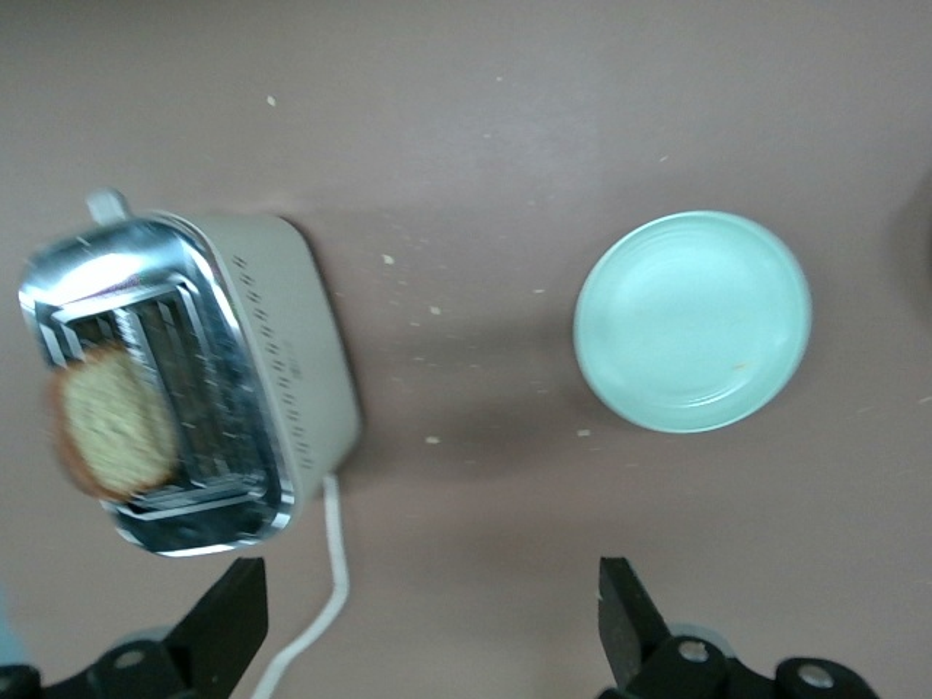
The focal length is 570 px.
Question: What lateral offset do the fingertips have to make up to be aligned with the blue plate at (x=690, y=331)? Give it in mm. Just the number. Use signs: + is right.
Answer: 208

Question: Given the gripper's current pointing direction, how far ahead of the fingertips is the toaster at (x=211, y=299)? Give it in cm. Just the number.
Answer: 21.5

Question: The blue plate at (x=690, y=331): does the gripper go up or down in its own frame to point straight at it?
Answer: up

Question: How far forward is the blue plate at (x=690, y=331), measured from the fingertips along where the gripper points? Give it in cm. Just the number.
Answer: 34.9

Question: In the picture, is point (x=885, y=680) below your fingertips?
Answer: yep

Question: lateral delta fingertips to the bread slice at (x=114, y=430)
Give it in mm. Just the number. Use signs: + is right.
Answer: -232

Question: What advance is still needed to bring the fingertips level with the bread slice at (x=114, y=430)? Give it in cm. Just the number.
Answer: 21.5

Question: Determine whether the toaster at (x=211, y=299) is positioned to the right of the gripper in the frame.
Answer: nope

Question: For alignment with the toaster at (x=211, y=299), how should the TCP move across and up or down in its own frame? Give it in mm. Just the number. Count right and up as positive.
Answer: (-161, 81)

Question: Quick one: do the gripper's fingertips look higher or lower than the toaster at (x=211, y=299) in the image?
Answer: lower

